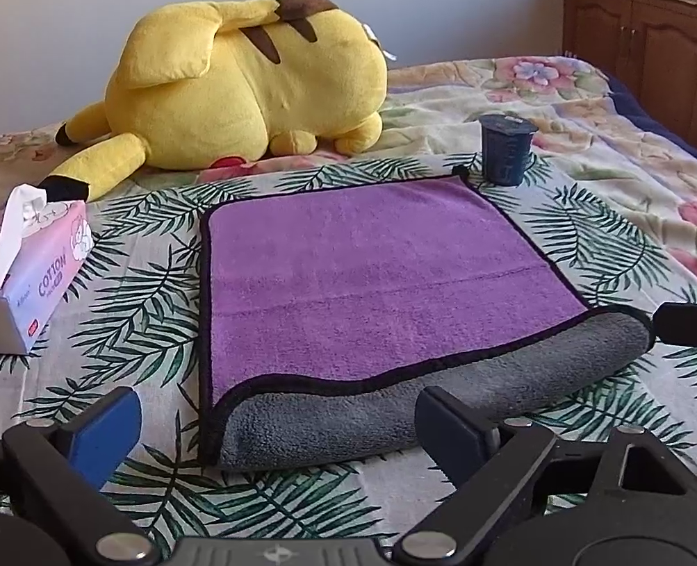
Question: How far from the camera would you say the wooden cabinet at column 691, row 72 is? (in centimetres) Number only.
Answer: 116.7

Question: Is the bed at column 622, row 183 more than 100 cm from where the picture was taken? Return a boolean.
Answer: false

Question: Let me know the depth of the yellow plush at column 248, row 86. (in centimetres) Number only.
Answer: 61.2

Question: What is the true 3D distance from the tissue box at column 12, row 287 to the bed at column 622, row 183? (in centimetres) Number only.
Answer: 68.3

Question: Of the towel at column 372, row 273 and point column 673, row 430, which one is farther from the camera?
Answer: towel at column 372, row 273

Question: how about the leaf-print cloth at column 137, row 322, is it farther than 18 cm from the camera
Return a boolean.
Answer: true

